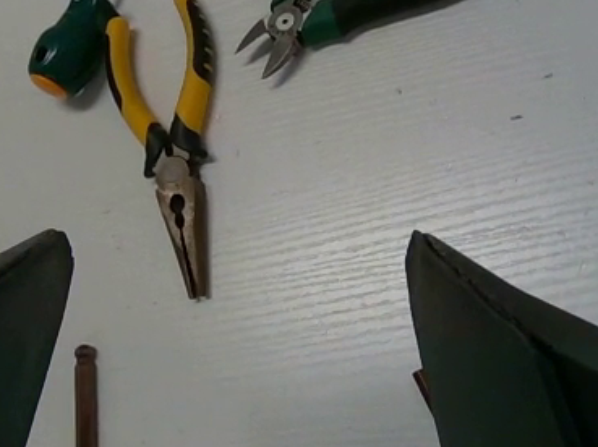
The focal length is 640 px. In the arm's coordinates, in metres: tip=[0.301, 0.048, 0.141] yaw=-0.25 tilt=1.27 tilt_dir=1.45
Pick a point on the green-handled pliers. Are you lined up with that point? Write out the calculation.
Green-handled pliers: pixel (299, 23)
Spot straight below the gripper: (372, 319)
Error right in the image ~ -0.024 m
Error up in the image ~ 0.138 m
Image right, in the arm's axes = (cos(yaw), sin(yaw)) = (cos(-0.25), sin(-0.25)) = (0.969, -0.247)
Image up, in the arm's axes = (-sin(yaw), cos(yaw)) = (0.247, 0.969)
Move = error right * image right + error up * image up = -0.024 * (0.969, -0.247) + 0.138 * (0.247, 0.969) = (0.011, 0.140) m
New position = tip + move = (0.301, 0.048) + (0.011, 0.140) = (0.312, 0.188) m
Distance to move = sqrt(0.011**2 + 0.140**2) = 0.140 m
Lined up (within 0.02 m)? 0.140 >= 0.02, so no
